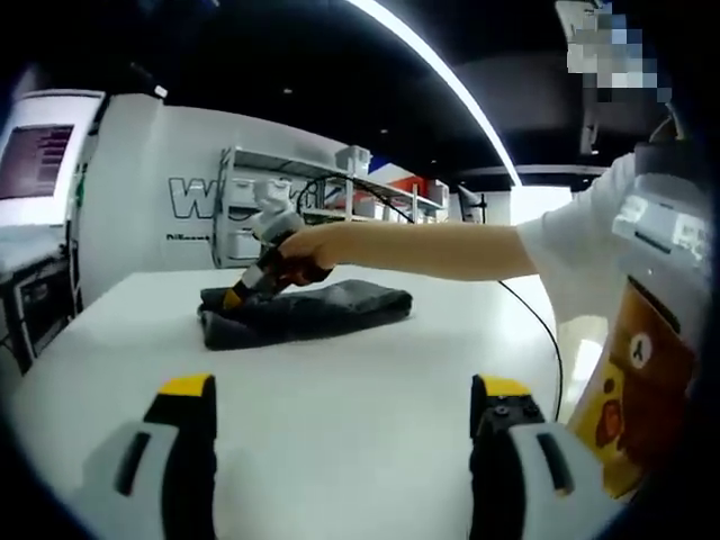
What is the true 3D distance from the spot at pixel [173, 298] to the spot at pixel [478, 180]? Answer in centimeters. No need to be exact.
Looks like 647 cm.
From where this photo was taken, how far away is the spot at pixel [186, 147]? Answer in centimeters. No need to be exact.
191 cm from the camera.
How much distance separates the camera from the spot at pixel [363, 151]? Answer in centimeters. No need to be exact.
About 321 cm.
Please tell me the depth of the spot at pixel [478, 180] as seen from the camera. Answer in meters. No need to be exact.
Its depth is about 5.23 m.
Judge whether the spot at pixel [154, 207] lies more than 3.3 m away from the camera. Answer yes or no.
no
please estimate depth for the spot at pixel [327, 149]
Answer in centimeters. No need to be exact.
Somewhere near 343 cm.
